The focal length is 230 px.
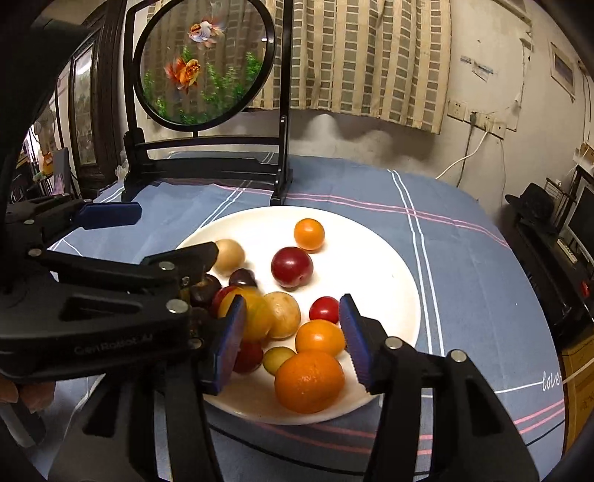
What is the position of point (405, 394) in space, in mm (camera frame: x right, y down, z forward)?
(32, 44, 49)

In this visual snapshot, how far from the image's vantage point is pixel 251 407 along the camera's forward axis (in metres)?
0.121

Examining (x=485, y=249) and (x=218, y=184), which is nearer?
(x=485, y=249)

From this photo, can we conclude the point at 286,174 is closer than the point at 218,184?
Yes

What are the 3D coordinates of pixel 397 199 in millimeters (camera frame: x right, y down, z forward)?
(184, -76, 371)

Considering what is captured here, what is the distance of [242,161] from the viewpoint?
0.388 m

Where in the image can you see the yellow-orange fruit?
(251, 310)

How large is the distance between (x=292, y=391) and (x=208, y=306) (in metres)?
0.099

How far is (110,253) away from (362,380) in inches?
13.94

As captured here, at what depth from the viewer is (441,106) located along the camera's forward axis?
0.593 meters

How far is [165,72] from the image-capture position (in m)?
0.286

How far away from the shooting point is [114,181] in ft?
3.514

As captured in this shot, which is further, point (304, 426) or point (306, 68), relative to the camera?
point (306, 68)

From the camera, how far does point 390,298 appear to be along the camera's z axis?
0.211 meters

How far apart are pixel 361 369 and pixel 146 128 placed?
5.119 ft

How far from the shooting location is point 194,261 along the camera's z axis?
0.352 feet

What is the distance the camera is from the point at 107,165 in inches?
41.15

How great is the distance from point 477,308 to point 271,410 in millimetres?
242
